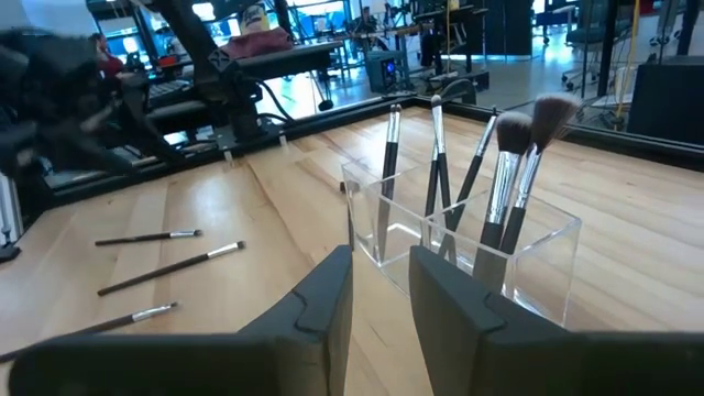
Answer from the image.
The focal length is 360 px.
Is the pixel column number of the slim makeup brush at (556, 109) lower than that of the image's centre column?
no
If the next step is grabbing the slim makeup brush at (556, 109), which way, right or left in the camera image, should the gripper head?
right
Comparing closeness to the camera, which of these claims is accurate: the slim makeup brush at (556, 109) is nearer or the thin brush at (394, 116) is nearer?
the slim makeup brush is nearer
